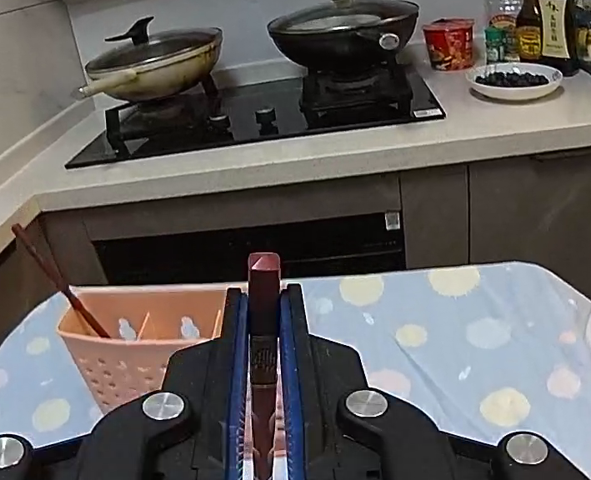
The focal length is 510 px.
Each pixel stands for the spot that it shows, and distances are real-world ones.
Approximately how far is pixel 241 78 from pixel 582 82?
87.0 cm

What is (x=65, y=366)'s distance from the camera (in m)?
0.55

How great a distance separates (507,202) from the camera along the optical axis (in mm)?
857

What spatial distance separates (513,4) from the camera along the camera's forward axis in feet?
3.60

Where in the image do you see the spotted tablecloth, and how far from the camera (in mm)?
[480, 360], 480 mm

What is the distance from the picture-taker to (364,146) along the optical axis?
833 mm

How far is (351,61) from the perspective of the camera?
38.29 inches

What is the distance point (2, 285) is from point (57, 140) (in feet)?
1.73

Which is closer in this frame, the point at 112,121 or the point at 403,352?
the point at 403,352

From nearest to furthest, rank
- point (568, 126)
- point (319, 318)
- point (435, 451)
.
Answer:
point (435, 451)
point (319, 318)
point (568, 126)

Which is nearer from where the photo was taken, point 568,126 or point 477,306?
point 477,306

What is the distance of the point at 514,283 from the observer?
56.6cm

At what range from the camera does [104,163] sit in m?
0.97

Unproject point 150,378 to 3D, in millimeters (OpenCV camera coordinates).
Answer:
(-111, 111, 384)

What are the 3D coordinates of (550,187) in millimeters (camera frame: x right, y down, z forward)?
(453, -83, 835)

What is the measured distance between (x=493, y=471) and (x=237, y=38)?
1.37 meters

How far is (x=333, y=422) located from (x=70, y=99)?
56.42 inches

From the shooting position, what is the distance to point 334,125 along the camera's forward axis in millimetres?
937
